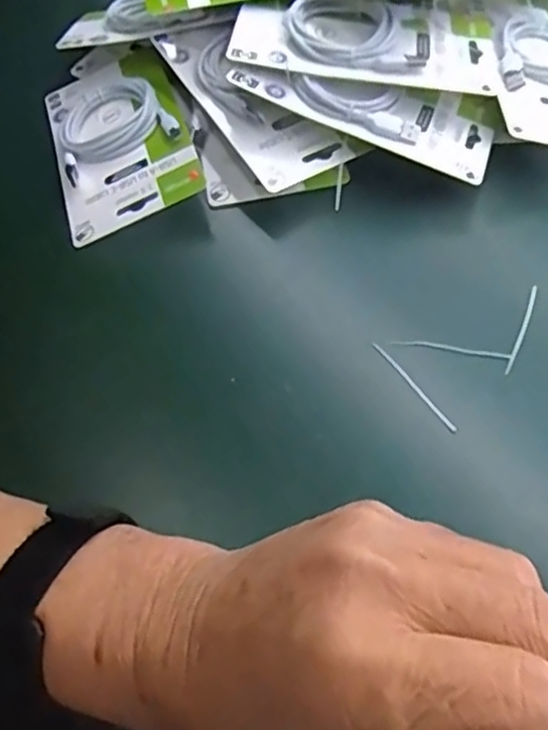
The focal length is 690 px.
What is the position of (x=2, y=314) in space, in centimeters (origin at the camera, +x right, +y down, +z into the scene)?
(-28.0, -5.4, 70.2)

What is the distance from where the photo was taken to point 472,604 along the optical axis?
18.4 centimetres

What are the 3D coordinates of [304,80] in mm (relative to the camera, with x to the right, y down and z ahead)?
(19, -185, 428)

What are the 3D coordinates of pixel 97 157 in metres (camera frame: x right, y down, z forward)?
(-0.127, -0.151, 0.481)

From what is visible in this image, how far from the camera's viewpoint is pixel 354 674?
0.559 feet

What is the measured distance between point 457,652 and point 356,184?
0.346 meters

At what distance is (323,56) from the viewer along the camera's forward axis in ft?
1.406

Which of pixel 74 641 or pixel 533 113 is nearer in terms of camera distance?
pixel 74 641

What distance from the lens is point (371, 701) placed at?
17.1 centimetres

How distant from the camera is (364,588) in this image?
185 millimetres

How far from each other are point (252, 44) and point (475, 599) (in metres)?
0.377

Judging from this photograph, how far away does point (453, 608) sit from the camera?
0.604 ft

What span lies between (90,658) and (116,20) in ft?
1.486

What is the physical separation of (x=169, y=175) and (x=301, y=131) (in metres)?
0.094

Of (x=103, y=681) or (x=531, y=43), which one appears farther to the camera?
(x=531, y=43)

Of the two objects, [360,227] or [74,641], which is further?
[360,227]

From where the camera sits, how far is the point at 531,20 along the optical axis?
0.480 metres

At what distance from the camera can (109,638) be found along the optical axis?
0.227 metres

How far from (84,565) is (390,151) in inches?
12.43

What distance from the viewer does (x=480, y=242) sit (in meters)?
0.473

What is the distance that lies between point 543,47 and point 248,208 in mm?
246

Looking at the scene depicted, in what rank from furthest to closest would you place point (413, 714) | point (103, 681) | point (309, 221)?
point (309, 221) > point (103, 681) > point (413, 714)

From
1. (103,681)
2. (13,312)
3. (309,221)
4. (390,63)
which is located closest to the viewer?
(103,681)
